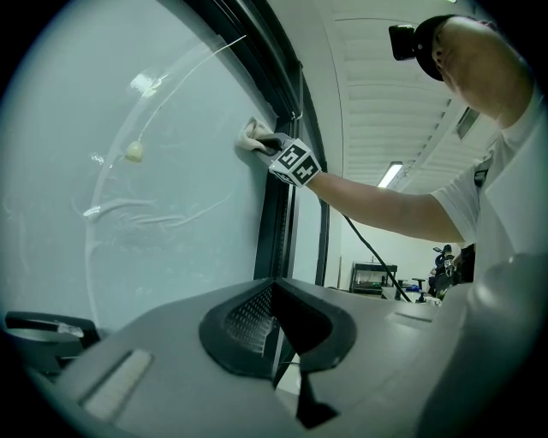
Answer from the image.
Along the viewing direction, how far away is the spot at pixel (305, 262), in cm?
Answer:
118.5 cm.
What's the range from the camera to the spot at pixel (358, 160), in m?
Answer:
Depth: 2.070 m.
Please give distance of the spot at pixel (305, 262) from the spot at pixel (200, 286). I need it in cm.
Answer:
109.5 cm or so.
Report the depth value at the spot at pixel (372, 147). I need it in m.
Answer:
The camera is 1.662 m from the spot at pixel (372, 147).
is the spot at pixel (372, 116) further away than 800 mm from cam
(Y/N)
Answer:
Y.
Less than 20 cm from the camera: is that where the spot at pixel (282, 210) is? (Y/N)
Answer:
N.
